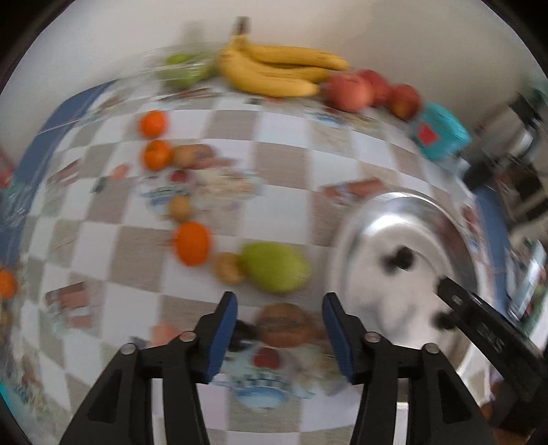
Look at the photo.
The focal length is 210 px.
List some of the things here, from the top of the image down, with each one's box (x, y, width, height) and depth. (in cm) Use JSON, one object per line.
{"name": "yellow banana bunch", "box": [219, 36, 108, 61], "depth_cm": 24.3}
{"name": "red apple", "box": [357, 69, 34, 38], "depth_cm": 26.8}
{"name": "red apple", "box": [324, 73, 50, 40], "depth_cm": 24.6}
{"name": "red apple", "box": [388, 84, 33, 37], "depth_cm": 27.8}
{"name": "orange fruit", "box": [139, 110, 30, 29], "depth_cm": 19.7}
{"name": "orange fruit", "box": [142, 140, 31, 31], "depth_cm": 18.5}
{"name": "silver metal tray", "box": [327, 189, 150, 179], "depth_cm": 19.0}
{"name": "orange fruit", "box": [174, 221, 37, 45], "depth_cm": 15.4}
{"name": "green pear", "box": [241, 242, 70, 52], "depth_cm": 15.4}

